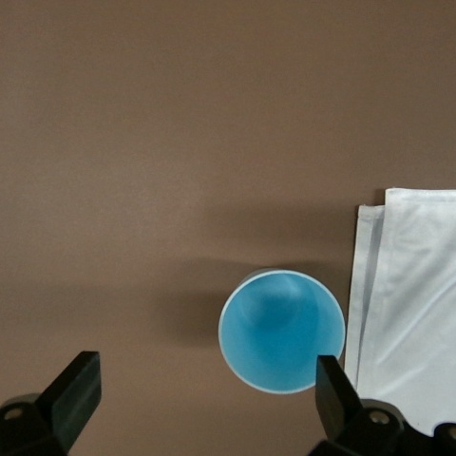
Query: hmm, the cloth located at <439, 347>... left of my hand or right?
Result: Right
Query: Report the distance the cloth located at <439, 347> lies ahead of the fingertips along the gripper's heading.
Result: 13.8 centimetres
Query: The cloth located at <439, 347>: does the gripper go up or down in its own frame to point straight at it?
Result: Down
